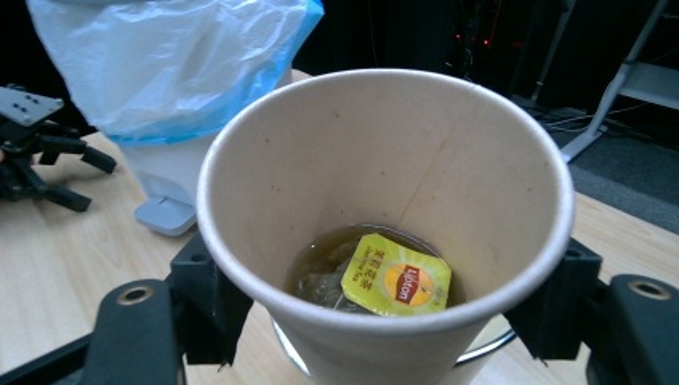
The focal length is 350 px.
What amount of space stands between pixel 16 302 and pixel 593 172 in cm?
184.8

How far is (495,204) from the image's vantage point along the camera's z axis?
0.090 metres

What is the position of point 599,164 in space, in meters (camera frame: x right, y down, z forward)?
(1.175, -0.131, 1.546)

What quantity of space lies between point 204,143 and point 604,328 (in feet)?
1.005

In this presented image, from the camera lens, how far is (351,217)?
146 millimetres

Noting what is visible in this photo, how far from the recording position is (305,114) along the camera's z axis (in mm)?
95

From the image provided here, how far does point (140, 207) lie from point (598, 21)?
206.4cm

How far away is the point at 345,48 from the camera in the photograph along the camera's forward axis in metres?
1.736

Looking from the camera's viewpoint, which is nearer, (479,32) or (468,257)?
(468,257)

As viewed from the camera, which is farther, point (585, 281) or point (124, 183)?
point (124, 183)

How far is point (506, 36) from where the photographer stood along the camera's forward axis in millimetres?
1884

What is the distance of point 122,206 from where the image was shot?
43.2cm

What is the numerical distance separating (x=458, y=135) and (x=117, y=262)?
0.389 metres

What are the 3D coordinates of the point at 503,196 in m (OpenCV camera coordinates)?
(0.041, 0.001, 0.086)

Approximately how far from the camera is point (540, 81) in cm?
194.5

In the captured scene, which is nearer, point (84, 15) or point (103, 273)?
point (84, 15)

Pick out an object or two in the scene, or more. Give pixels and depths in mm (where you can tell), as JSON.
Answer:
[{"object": "cup", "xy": [385, 161], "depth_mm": 121}, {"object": "yellow tag", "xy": [396, 284]}]

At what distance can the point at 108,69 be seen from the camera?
10.37 inches
